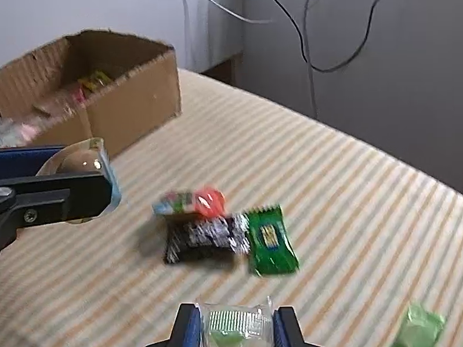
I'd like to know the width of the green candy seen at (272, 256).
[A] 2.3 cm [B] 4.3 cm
A
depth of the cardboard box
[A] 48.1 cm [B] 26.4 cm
B
